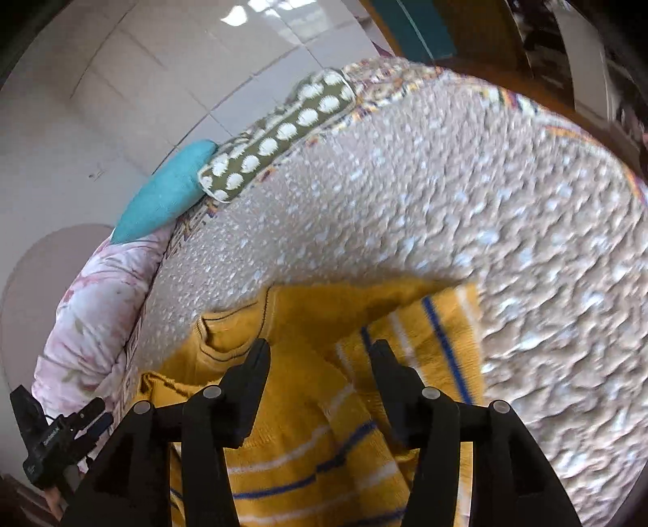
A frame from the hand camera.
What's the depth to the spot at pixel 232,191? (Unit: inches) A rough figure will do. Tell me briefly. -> Maybe 20 inches.
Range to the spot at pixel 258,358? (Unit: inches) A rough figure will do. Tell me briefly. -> Looks like 4 inches.
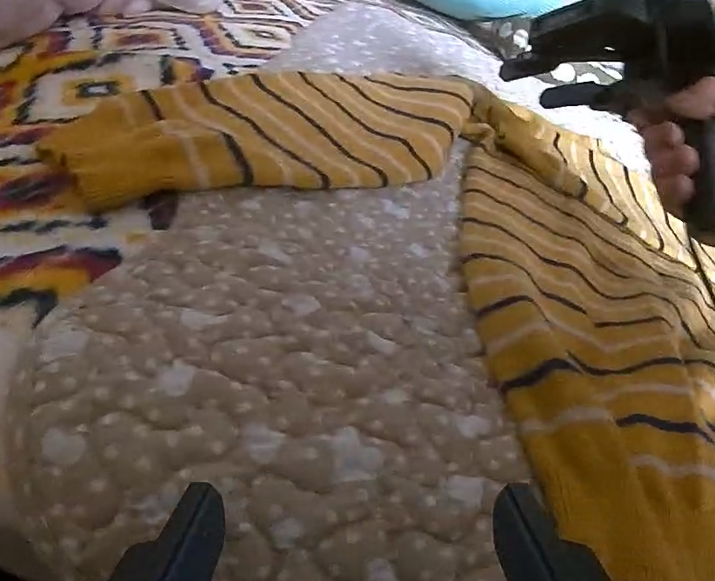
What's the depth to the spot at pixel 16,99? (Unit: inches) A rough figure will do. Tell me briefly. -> Maybe 11 inches.
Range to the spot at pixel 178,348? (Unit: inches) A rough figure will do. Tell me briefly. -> Looks like 6 inches.
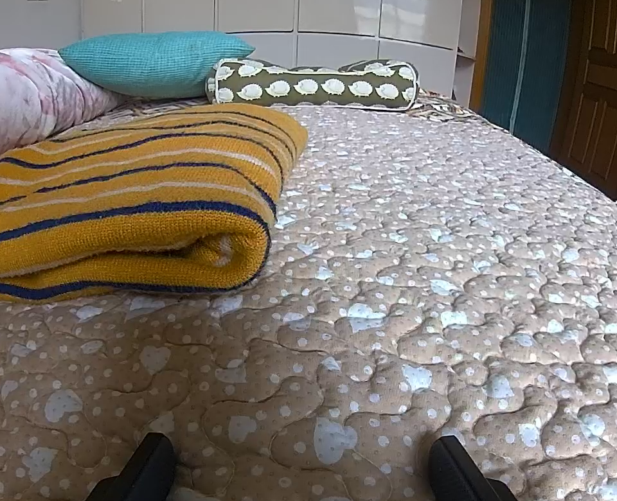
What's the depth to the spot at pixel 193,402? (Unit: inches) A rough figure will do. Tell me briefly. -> Maybe 5 inches.
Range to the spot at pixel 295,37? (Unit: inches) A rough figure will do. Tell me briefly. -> Looks like 77 inches.
